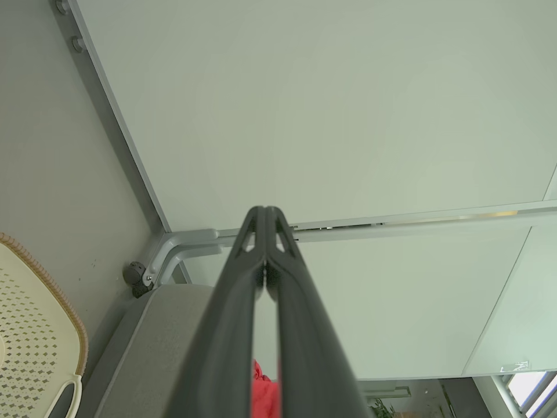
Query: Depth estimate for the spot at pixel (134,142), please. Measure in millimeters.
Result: Around 780 mm
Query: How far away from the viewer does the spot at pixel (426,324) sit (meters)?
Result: Around 1.168 m
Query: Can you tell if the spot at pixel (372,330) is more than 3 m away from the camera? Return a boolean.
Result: False
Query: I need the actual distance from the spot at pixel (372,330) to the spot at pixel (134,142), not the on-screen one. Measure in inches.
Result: Around 45.5 in
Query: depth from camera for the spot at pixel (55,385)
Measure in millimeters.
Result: Around 402 mm
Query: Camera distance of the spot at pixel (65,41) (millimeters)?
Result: Around 663 mm
